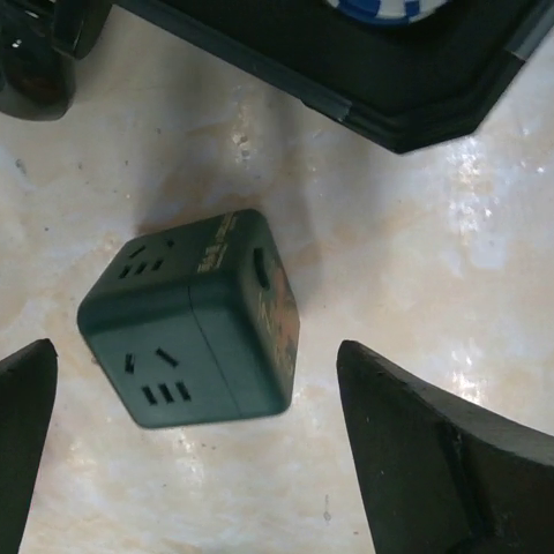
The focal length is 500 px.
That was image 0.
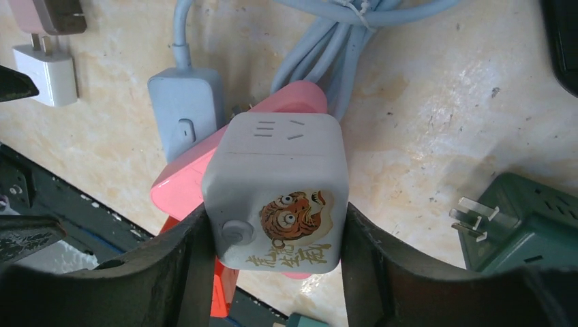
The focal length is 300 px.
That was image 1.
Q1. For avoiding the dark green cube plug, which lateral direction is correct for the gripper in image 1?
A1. left

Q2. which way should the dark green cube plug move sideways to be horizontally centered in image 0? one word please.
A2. right

